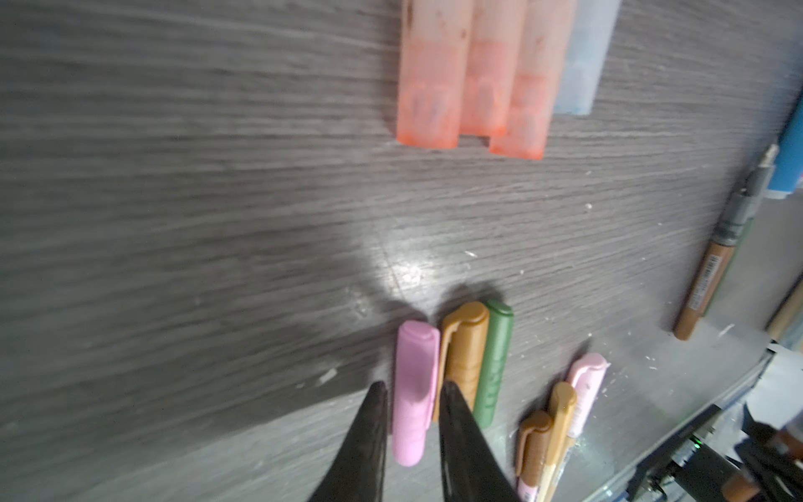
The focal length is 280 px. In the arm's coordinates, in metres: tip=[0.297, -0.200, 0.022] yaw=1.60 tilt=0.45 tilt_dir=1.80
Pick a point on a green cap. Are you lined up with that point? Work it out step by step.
Green cap: pixel (494, 360)
Spot straight below the gripper: (406, 397)
Offset right in the image ≈ 0.037 m
Offset up in the image ≈ 0.001 m
Image right, in the arm's axes = (cos(yaw), sin(yaw)) = (cos(1.60), sin(1.60)) = (-0.029, 1.000)
Image up, in the arm's axes = (-sin(yaw), cos(yaw)) = (-1.000, -0.029)
Move = offset right · image right + offset up · image up = 0.037 · (-0.029, 1.000) + 0.001 · (-1.000, -0.029) = (-0.002, 0.037) m
New position = tip + move = (0.297, -0.200) + (-0.002, 0.037) = (0.295, -0.163) m
Distance to move = √((-0.002)² + 0.037²) = 0.037 m
Lined up (within 0.02 m)? 0.037 ≥ 0.02, so no
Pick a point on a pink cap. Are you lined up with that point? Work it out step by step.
Pink cap: pixel (415, 360)
Spot straight below the gripper: (406, 397)
Offset right in the image ≈ 0.003 m
Offset up in the image ≈ 0.013 m
Image right, in the arm's axes = (cos(yaw), sin(yaw)) = (cos(1.60), sin(1.60)) = (-0.029, 1.000)
Image up, in the arm's axes = (-sin(yaw), cos(yaw)) = (-1.000, -0.029)
Move = offset right · image right + offset up · image up = 0.003 · (-0.029, 1.000) + 0.013 · (-1.000, -0.029) = (-0.013, 0.003) m
New position = tip + move = (0.297, -0.200) + (-0.013, 0.003) = (0.284, -0.197) m
Distance to move = √((-0.013)² + 0.003²) = 0.013 m
Lined up (within 0.02 m)? 0.013 < 0.02, so yes
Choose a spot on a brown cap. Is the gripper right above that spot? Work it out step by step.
Brown cap: pixel (463, 344)
Spot straight below the gripper: (406, 397)
Offset right in the image ≈ 0.023 m
Offset up in the image ≈ 0.012 m
Image right, in the arm's axes = (cos(yaw), sin(yaw)) = (cos(1.60), sin(1.60)) = (-0.029, 1.000)
Image up, in the arm's axes = (-sin(yaw), cos(yaw)) = (-1.000, -0.029)
Move = offset right · image right + offset up · image up = 0.023 · (-0.029, 1.000) + 0.012 · (-1.000, -0.029) = (-0.013, 0.023) m
New position = tip + move = (0.297, -0.200) + (-0.013, 0.023) = (0.284, -0.177) m
Distance to move = √((-0.013)² + 0.023²) = 0.026 m
Lined up (within 0.02 m)? 0.026 ≥ 0.02, so no
